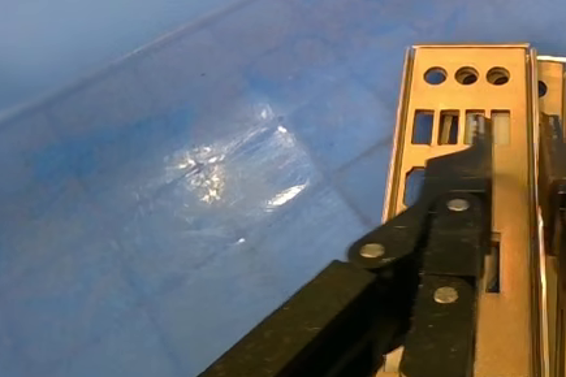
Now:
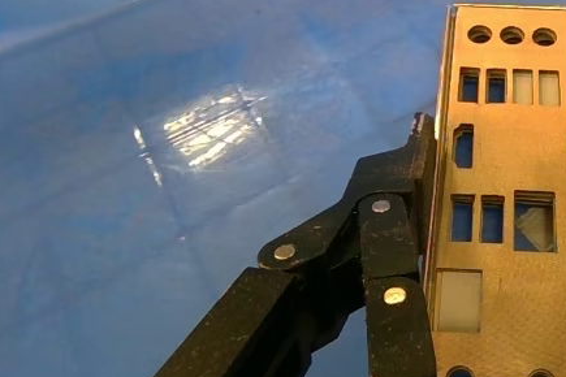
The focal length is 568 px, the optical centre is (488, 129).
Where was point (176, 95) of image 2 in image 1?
[129, 166]
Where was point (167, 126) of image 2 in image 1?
[122, 198]
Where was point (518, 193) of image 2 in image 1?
hidden
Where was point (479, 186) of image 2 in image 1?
hidden
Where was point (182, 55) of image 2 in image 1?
[133, 125]
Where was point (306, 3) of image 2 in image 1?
[250, 60]
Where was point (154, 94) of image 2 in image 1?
[108, 167]
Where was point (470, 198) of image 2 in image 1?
hidden
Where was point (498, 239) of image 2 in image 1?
hidden
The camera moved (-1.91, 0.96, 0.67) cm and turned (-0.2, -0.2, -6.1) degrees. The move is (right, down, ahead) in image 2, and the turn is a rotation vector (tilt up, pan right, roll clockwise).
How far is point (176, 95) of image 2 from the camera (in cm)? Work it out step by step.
In image 1: (129, 166)
Lens distortion: small
Corrected for the turn = (129, 166) rotated by (0.2, 0.2, 6.1) degrees = (130, 126)
Parallax in x = 130 − 176 = -46 px
Pixels from centre = 130 − 488 = -358 px
Depth = (focal length × move right − pixels from centre × move ahead) ÷ parallax = (568 × (-1.91) − (-358) × 0.67) ÷ (-46) = (-1084.88 − (-239.86)) ÷ (-46) = -845.02 ÷ (-46) = 18.4 cm
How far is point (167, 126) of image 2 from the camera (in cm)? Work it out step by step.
In image 1: (122, 198)
Lens distortion: small
Corrected for the turn = (122, 198) rotated by (0.2, 0.2, 6.1) degrees = (120, 157)
Parallax in x = 120 − 167 = -47 px
Pixels from centre = 120 − 488 = -368 px
Depth = (focal length × move right − pixels from centre × move ahead) ÷ parallax = (568 × (-1.91) − (-368) × 0.67) ÷ (-47) = (-1084.88 − (-246.56)) ÷ (-47) = -838.32 ÷ (-47) = 17.8 cm
